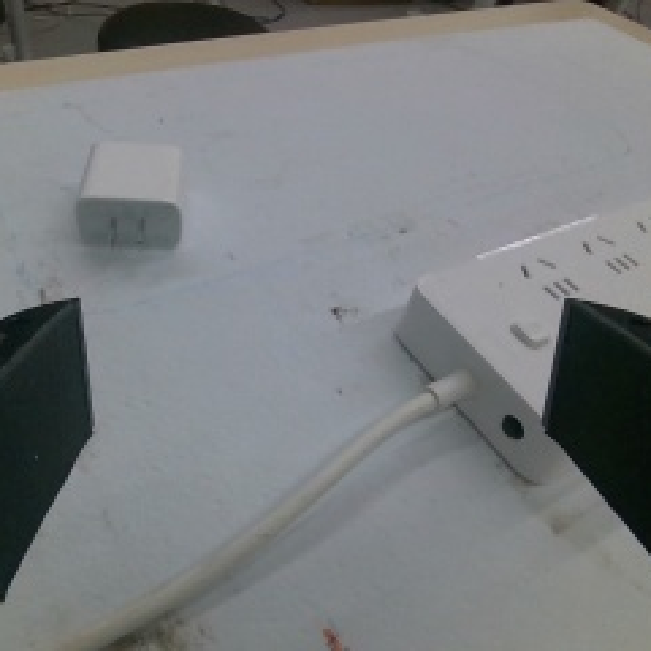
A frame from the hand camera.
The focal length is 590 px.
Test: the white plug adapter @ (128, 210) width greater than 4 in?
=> no
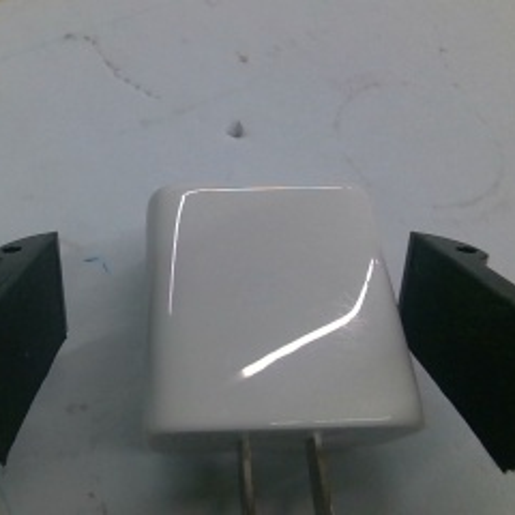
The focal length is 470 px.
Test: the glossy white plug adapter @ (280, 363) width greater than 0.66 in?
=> yes
